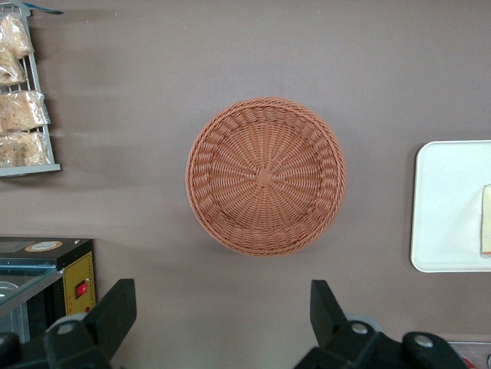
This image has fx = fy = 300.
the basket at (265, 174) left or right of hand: Right
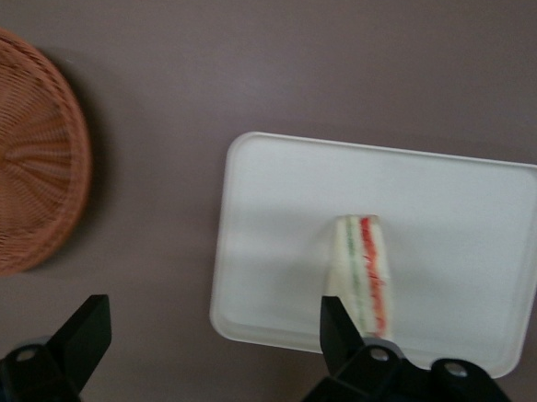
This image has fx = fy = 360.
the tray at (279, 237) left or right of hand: Right
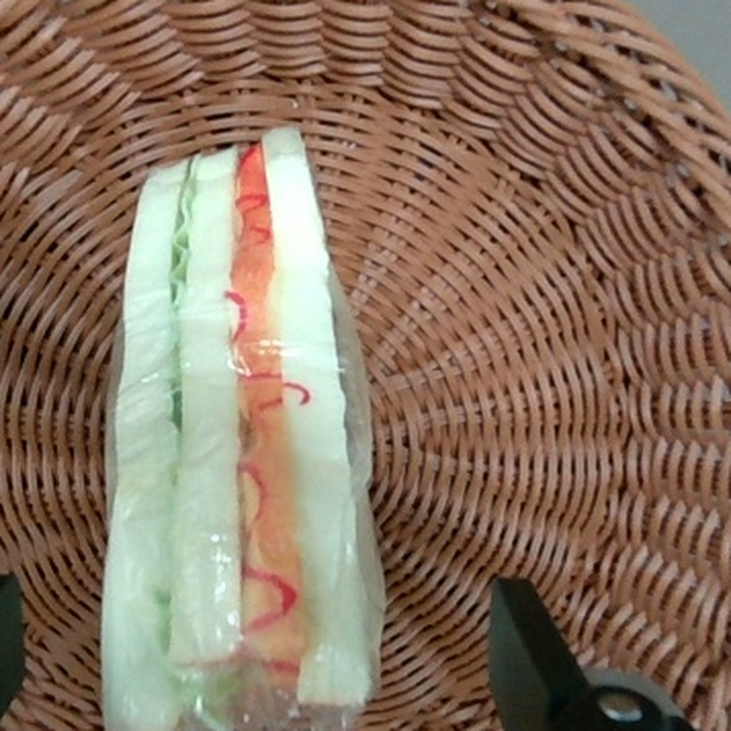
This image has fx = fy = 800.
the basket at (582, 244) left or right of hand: Right
